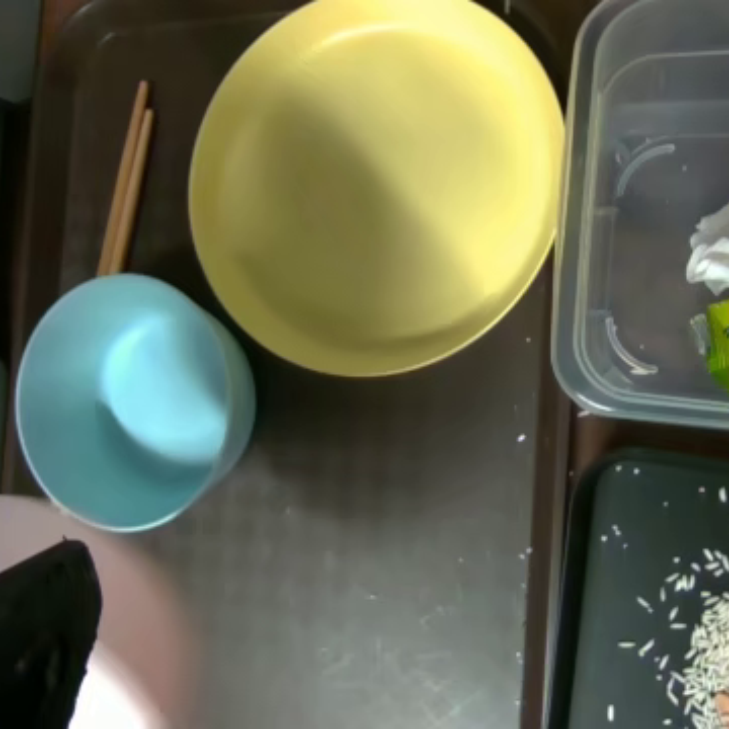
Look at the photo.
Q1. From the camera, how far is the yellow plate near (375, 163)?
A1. 323 mm.

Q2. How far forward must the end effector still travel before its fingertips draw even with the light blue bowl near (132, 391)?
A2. 243 mm.

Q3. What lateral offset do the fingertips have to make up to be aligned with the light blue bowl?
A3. Left 153 mm.

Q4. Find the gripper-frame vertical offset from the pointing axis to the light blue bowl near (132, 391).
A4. Down 91 mm.

